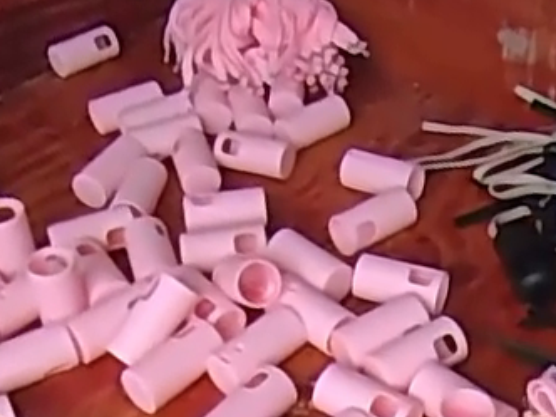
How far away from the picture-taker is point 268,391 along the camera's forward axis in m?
0.58

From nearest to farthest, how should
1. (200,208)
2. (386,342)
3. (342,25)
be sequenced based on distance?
1. (386,342)
2. (200,208)
3. (342,25)

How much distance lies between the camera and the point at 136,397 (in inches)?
23.95

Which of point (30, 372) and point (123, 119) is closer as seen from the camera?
point (30, 372)

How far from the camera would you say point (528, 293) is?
640 mm

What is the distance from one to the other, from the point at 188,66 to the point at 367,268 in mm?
311

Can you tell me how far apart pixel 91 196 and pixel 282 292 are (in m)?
0.21

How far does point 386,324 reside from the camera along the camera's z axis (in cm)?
62.7

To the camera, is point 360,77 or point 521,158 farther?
point 360,77

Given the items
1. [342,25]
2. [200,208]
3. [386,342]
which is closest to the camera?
[386,342]

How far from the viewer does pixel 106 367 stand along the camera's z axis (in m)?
0.64

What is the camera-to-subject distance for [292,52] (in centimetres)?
84.7

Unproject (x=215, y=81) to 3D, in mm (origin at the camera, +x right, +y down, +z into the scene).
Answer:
(-54, -110, 845)

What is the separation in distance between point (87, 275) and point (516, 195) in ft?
1.09

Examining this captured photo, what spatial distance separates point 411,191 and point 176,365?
0.23 metres

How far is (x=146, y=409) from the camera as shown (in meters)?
0.61

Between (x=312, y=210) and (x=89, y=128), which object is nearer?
(x=312, y=210)

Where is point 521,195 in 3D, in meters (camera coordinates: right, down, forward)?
(0.192, -0.011, 0.746)

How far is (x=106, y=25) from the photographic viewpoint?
38.91 inches

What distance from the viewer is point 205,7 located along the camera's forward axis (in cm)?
86.0

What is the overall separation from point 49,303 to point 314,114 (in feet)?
0.97

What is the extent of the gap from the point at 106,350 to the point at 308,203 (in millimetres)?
220

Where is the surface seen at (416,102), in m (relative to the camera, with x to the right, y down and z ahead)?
(0.131, -0.100, 0.904)
